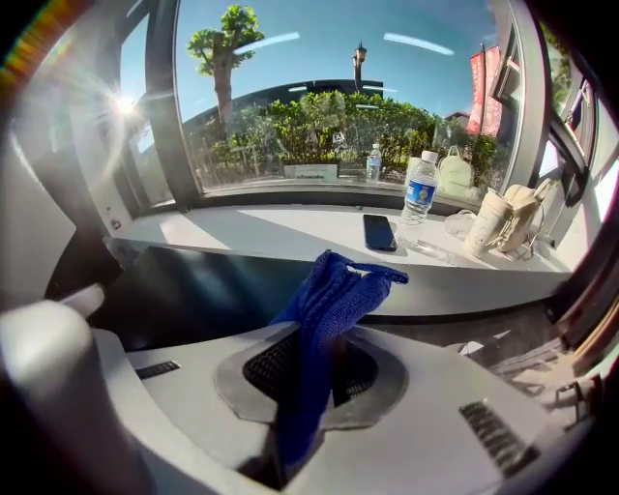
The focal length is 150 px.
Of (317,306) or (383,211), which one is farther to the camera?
(383,211)

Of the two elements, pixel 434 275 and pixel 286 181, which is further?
pixel 286 181

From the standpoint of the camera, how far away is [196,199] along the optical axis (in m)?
0.636

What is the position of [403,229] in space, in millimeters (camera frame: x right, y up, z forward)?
(228, 53, 341)

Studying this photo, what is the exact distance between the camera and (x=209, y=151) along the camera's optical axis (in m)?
0.546

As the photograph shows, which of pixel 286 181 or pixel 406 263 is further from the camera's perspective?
pixel 286 181

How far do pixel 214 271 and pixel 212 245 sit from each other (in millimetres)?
278

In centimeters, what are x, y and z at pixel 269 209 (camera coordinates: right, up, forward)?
(-18.0, 16.3, 55.7)

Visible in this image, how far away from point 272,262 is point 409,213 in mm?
322

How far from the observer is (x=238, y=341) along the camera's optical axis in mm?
68

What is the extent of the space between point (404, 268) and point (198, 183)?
1018 millimetres

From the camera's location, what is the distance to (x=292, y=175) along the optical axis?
60.4 cm

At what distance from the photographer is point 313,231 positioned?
425 mm

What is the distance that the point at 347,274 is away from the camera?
10.2 centimetres

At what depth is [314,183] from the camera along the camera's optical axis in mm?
611

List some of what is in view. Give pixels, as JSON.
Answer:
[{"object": "white window ledge", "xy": [290, 236]}]

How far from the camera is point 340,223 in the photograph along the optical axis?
0.451m

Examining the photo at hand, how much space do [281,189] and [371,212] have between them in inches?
14.85
